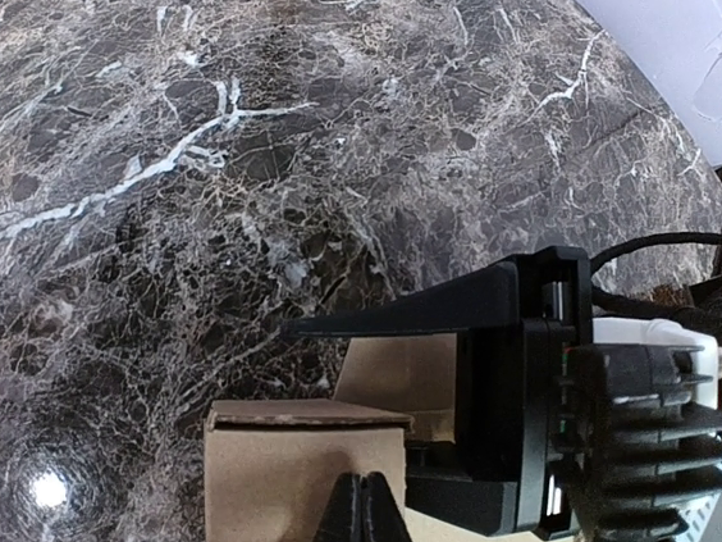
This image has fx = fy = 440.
Operator: Need depth of the raised cardboard panel at (x=295, y=476) from the camera. Use meters. Reply in plain English.
Robot: I'd say 0.098 m.
Operator: Estimate how far from the lens the spot at pixel (x=442, y=468) is. Use meters. Reply in plain English.
Robot: Around 0.135 m.
Operator: Next, the distance between the raised cardboard panel at (x=295, y=476) and the spot at pixel (x=321, y=201). Use meters. Reply in plain English.
Robot: About 0.145 m apart.
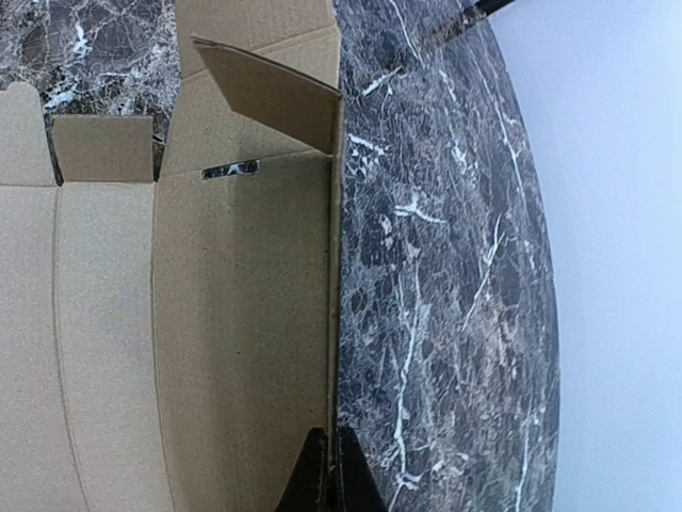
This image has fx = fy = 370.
Operator: Need depth of the spot at pixel (x=457, y=371) from the camera. Use meters. Reply in plain English.
Robot: I'd say 0.320 m.
Operator: Estimate how far from the lens the panel at (x=213, y=320) is. Use meters. Reply in plain English.
Robot: Around 0.156 m.
Operator: Next, the distance between the spot at pixel (x=606, y=380) and the panel at (x=213, y=320). Use meters. Reply in plain English.
Robot: About 0.583 m apart.
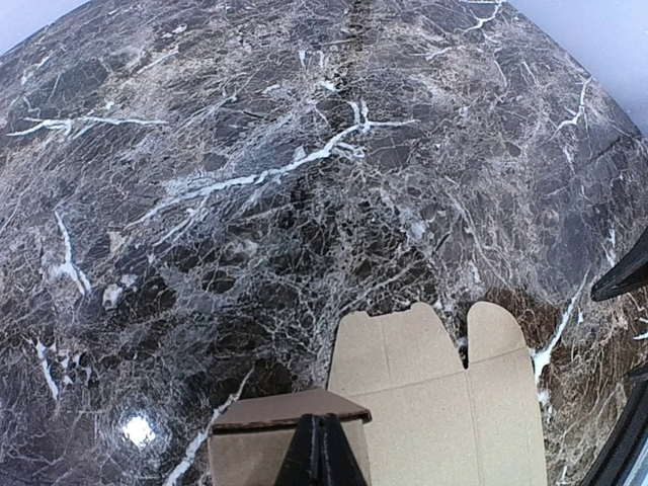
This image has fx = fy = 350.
Operator: Need depth of the flat panels at (x=446, y=405) from the camera. Use meters. Reply in plain English.
Robot: I'd say 0.185 m.
Operator: Estimate how far from the lens the spot at pixel (x=186, y=335) is. Use meters. Reply in plain English.
Robot: Around 0.186 m.
Operator: Next, the distance between the spot at pixel (x=219, y=62) and the flat panels at (x=446, y=405). Use meters. Reply in plain English.
Robot: About 0.311 m apart.
